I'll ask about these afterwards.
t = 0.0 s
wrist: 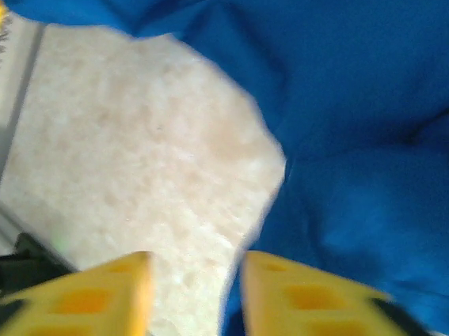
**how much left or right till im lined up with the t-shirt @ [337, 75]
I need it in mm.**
95 to the right

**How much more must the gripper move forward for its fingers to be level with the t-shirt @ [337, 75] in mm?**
140

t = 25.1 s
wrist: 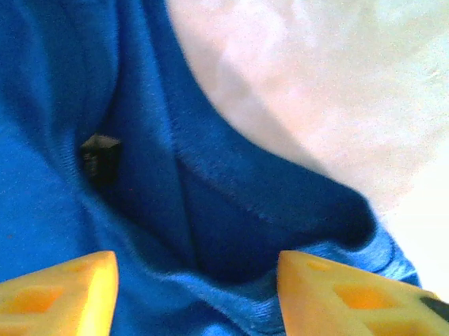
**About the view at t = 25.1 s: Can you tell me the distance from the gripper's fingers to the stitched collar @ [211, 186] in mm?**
30

